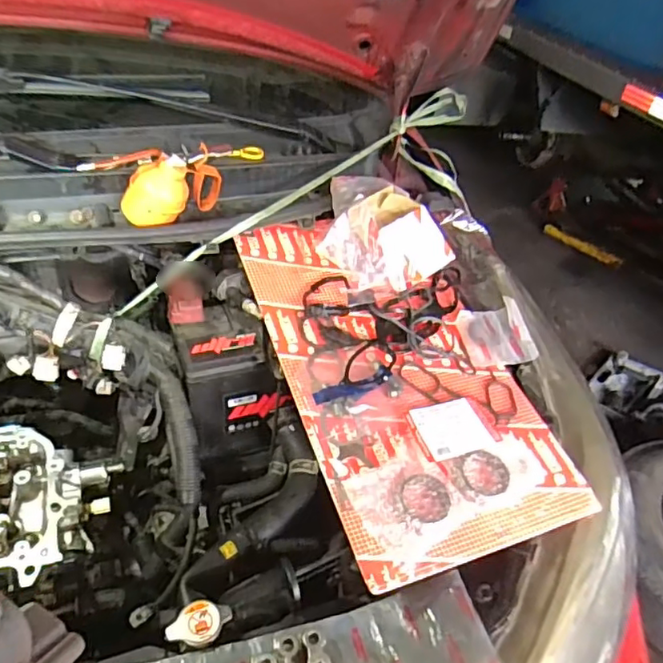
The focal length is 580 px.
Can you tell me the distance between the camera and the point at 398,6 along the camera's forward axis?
81.5cm

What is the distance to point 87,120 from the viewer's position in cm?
87.9

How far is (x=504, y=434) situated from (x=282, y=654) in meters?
0.343

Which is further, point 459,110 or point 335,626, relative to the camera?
point 459,110

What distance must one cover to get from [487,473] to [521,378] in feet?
0.577

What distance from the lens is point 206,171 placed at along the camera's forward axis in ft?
2.601

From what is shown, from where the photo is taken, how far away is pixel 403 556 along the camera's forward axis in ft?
1.881

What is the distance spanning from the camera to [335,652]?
554 mm

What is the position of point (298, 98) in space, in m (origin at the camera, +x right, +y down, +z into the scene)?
(-0.062, -0.432, 1.072)

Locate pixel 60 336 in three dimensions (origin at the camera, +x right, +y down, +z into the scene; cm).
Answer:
(-36.4, 0.7, 77.7)

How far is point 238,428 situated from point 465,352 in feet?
1.111

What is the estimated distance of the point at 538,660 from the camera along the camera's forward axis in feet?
1.800

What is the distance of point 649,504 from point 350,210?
134.3cm

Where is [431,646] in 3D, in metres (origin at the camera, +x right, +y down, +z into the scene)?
(0.096, 0.302, 0.554)

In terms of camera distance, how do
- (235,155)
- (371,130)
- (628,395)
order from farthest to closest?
1. (628,395)
2. (371,130)
3. (235,155)

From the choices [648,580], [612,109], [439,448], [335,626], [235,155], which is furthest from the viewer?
[612,109]

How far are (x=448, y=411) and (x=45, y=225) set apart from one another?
0.573m

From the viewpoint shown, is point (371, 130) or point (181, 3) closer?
point (181, 3)

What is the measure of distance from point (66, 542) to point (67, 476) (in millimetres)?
94

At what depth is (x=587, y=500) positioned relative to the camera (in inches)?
25.70

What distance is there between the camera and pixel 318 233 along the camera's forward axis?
87.6cm

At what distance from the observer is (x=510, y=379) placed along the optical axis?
75.9 cm

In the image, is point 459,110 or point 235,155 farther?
point 459,110
